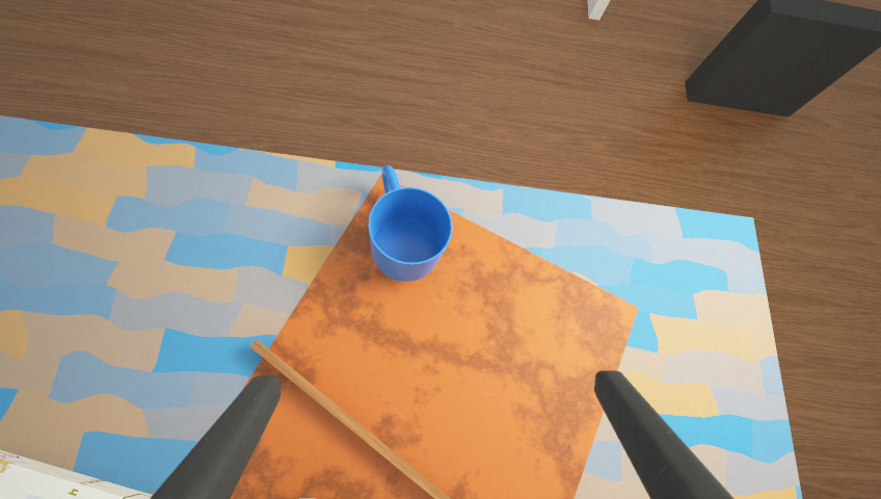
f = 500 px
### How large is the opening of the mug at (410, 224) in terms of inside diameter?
7 cm

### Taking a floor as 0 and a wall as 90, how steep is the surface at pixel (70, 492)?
0°

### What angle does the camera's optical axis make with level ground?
68°

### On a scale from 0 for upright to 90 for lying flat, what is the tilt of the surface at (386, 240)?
90°

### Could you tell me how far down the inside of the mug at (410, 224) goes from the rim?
6 cm

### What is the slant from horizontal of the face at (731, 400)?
0°

